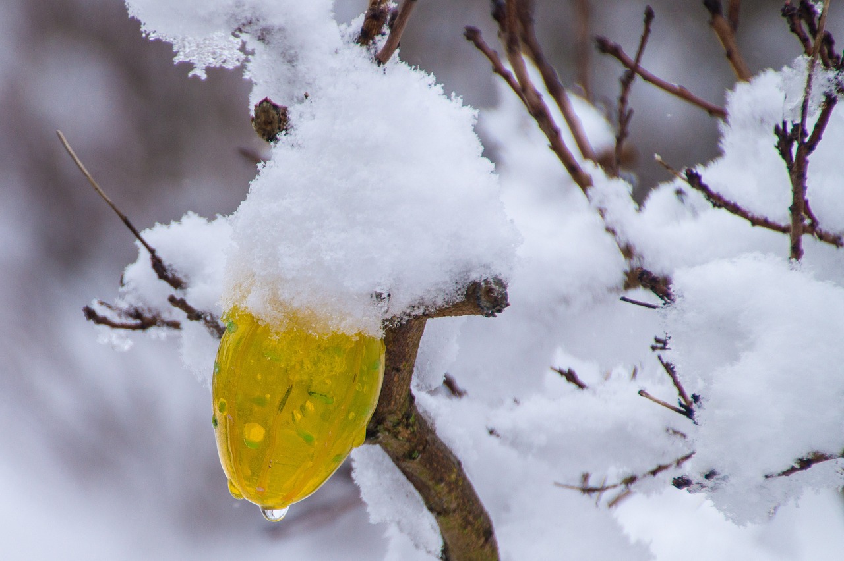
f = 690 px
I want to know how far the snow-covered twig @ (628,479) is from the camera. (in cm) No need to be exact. 22cm
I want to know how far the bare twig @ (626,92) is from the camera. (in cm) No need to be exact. 22cm
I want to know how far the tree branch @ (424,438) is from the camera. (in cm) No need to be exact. 17cm
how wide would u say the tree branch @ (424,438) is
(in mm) 17mm
